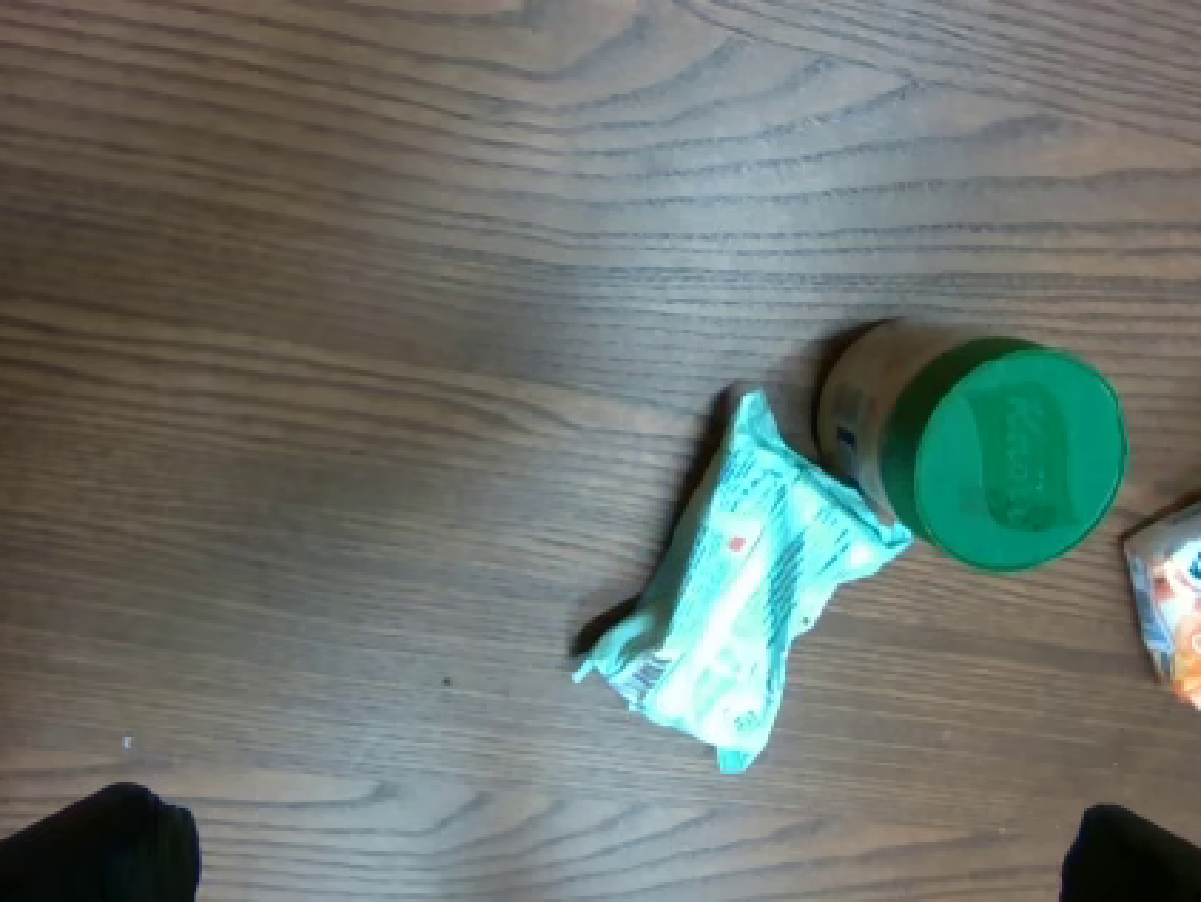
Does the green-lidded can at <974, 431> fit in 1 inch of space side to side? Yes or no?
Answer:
No.
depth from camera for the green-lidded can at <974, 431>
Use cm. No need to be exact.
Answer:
25
